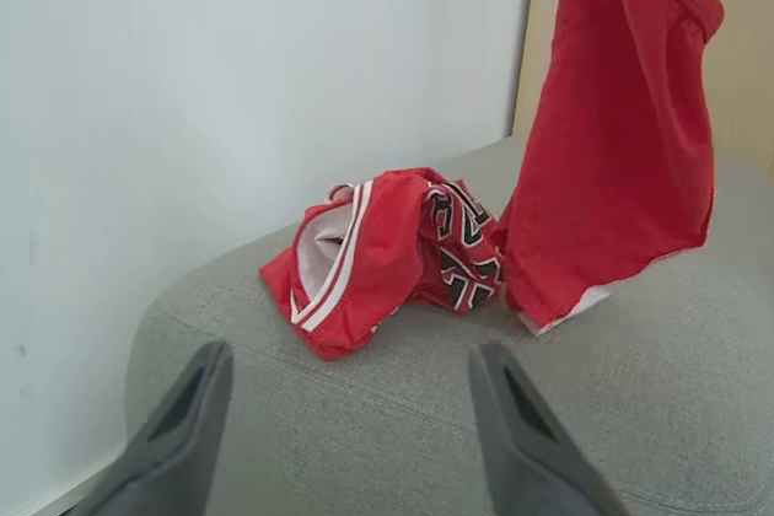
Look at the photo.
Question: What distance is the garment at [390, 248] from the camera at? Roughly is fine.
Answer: 42 cm

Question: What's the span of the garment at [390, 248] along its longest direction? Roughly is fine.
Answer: 18 cm

